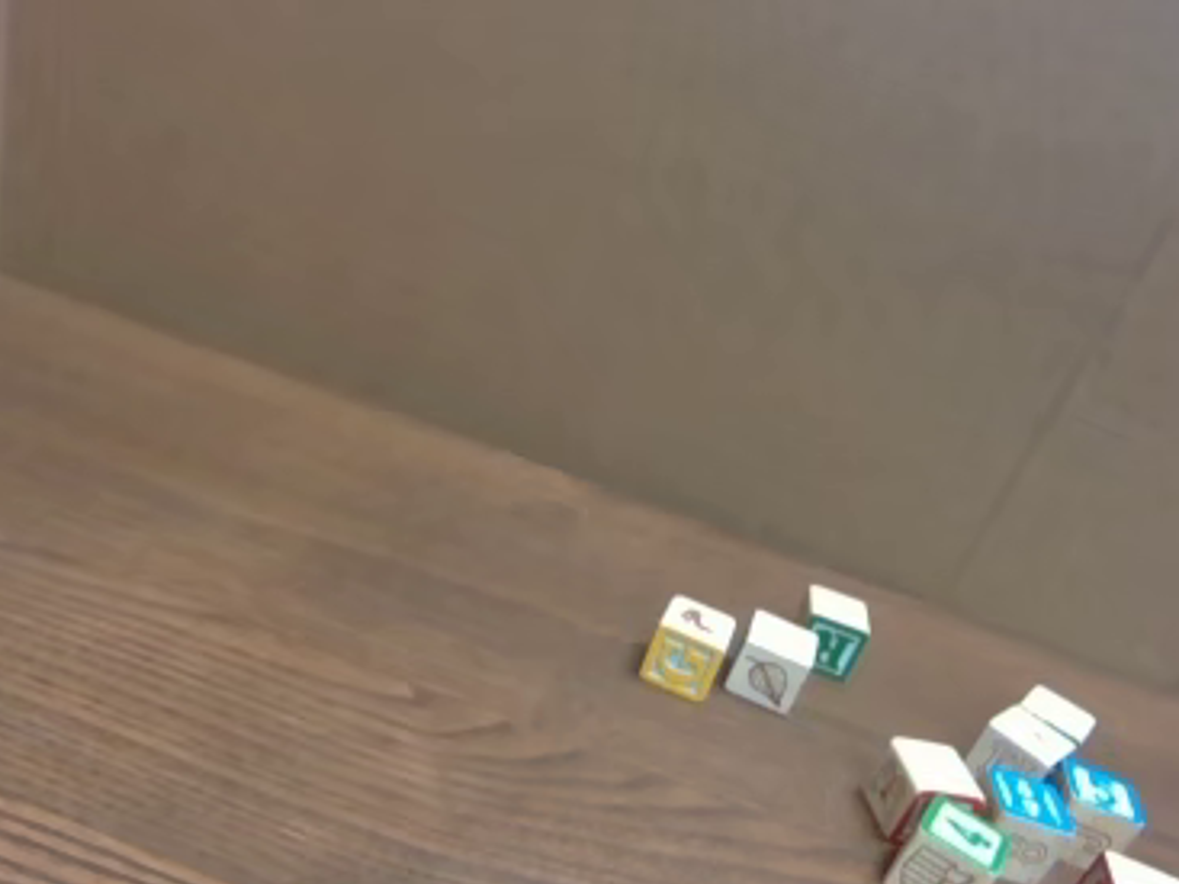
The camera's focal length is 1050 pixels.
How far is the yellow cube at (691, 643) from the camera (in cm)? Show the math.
Actual span ~ 3.8 cm
Endpoints: (672, 689), (706, 609)
Apparent span = sqrt((706 - 672)**2 + (689 - 609)**2) = 87 px
Distance from the camera = focal length * actual span / apparent span = 1050 * 3.8 / 87 = 45.9 cm
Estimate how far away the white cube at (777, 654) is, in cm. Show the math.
Actual span ~ 3.7 cm
Endpoints: (757, 701), (790, 624)
Apparent span = sqrt((790 - 757)**2 + (701 - 624)**2) = 84 px
Distance from the camera = focal length * actual span / apparent span = 1050 * 3.7 / 84 = 46.2 cm
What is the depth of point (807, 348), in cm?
58.6
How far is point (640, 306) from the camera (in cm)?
60.2
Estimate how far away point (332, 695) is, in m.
0.392
